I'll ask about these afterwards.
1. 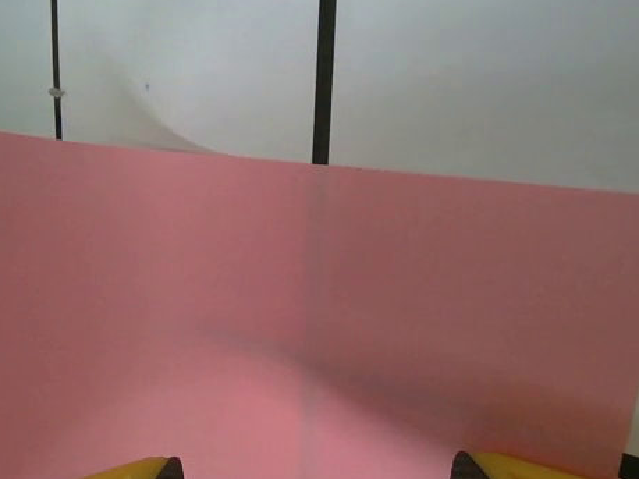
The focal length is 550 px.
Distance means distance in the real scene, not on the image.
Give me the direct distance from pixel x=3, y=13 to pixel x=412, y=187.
16.0 cm.
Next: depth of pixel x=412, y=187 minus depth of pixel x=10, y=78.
-8.7 cm.
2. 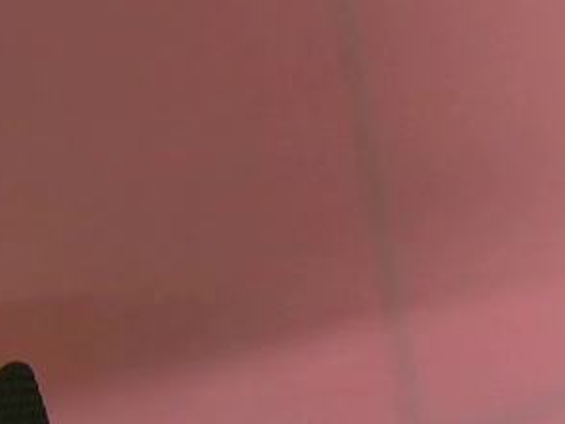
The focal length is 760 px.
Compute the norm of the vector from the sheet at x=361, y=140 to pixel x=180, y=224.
3.3 cm.
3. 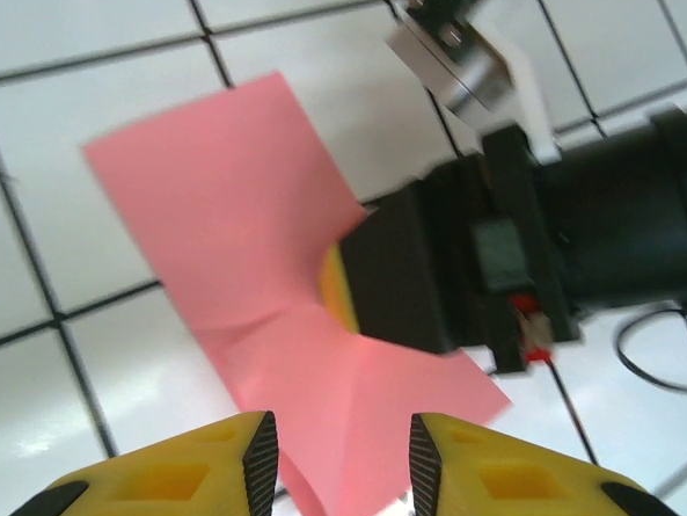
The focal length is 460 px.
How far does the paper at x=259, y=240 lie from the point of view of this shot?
20.3 cm.
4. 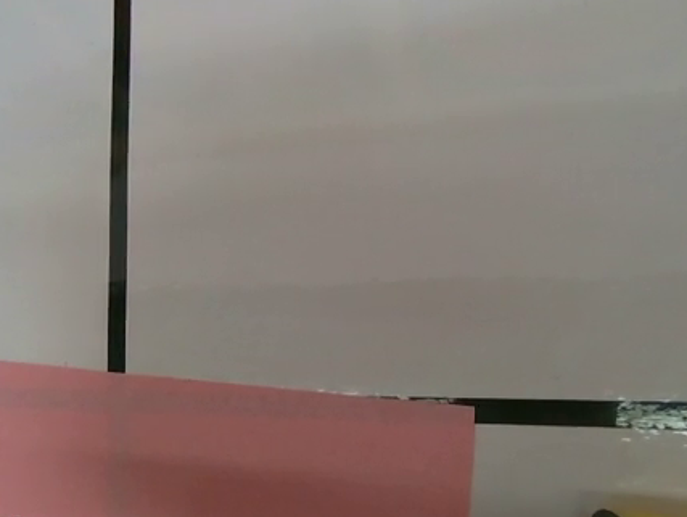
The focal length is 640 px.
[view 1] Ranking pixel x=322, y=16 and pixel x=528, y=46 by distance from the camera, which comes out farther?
Pixel x=322, y=16.
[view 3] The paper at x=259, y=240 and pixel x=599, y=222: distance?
13.2 cm.
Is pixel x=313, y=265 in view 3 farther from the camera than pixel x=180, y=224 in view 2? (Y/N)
Y.
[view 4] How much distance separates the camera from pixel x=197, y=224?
11.6 cm.
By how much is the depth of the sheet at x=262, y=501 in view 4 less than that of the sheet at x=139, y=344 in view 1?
3.9 cm.
